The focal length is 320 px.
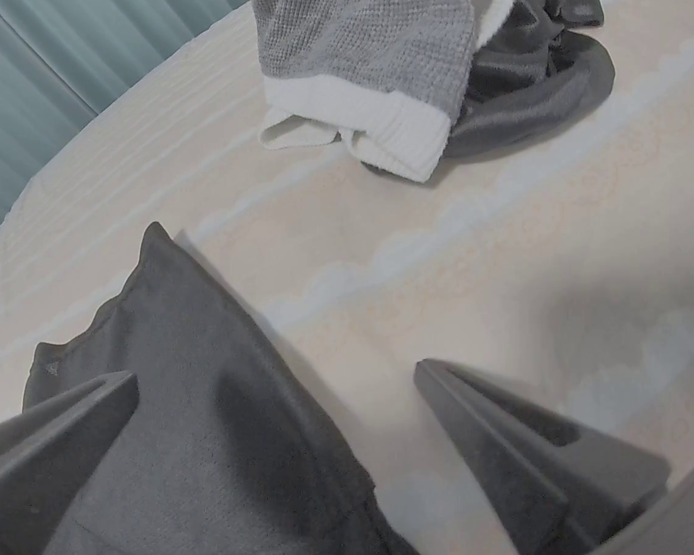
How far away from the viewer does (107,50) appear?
2.730 ft

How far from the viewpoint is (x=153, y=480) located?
9.9 centimetres

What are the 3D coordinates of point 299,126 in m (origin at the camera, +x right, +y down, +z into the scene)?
(-0.027, -0.094, 0.184)

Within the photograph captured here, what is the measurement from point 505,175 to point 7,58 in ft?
5.828

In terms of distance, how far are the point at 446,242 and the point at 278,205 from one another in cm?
8.7

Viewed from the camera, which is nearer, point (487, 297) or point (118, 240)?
point (487, 297)

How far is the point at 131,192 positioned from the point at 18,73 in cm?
148.5

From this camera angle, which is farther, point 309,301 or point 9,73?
point 9,73

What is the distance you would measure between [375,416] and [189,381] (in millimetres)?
74

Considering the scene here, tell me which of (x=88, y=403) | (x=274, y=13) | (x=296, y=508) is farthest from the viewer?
(x=274, y=13)

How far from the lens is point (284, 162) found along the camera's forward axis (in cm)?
17.6

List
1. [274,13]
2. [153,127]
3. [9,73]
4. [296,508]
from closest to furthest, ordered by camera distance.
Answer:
[296,508] < [274,13] < [153,127] < [9,73]

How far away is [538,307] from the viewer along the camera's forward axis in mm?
94

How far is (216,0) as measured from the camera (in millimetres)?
858

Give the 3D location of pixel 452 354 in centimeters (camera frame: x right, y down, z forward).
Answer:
(3.2, 2.3, 9.8)

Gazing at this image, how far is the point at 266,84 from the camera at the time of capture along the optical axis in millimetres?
190

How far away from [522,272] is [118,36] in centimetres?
151.2

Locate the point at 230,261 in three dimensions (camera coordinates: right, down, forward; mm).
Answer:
(-58, -7, 152)

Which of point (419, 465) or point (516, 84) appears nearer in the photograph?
point (419, 465)

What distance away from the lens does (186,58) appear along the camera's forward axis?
54.7cm

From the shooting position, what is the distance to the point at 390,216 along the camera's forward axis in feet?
0.426

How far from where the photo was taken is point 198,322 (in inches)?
5.11

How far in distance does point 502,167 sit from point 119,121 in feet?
2.313
